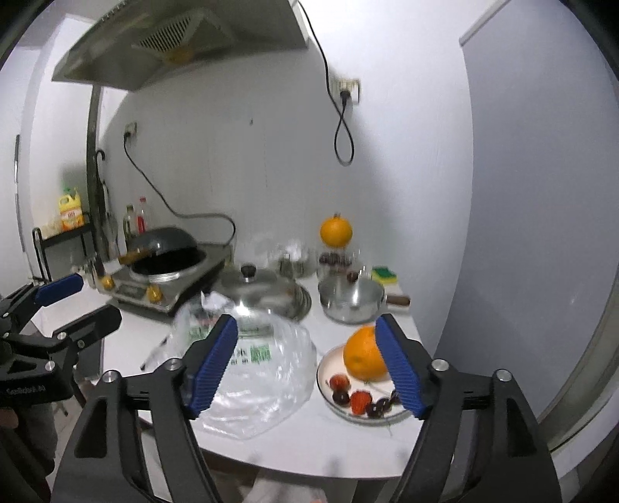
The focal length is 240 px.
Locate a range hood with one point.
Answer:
(185,42)

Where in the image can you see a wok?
(165,247)

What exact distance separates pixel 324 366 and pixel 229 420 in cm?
18.8

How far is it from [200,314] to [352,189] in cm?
59.6

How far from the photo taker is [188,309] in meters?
0.445

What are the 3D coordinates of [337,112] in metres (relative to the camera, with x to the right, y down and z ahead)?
(0.104, -0.470, 0.690)

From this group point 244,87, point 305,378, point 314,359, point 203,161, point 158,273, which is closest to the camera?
point 305,378

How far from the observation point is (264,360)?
42.7cm

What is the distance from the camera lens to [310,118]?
2.334ft

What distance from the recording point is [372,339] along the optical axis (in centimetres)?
35.5

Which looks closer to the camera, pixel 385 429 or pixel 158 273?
pixel 385 429

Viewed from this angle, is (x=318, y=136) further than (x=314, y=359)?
Yes

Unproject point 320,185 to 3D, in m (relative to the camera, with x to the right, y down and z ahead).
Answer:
(0.048, -0.229, 0.779)

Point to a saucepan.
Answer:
[352,300]

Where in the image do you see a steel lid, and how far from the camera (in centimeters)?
(263, 290), 58.0 centimeters

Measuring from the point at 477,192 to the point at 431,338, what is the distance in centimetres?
68.1

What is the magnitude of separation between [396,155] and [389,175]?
2.95 inches

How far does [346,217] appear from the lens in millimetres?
800

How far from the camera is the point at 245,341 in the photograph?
47.6 centimetres

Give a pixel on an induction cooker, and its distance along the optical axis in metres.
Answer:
(170, 288), 0.528 metres

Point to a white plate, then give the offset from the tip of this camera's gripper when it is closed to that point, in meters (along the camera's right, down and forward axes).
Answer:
[326, 370], offset (0.033, 0.170, 0.254)

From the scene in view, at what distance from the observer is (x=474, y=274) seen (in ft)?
1.618

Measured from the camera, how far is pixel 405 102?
25.11 inches
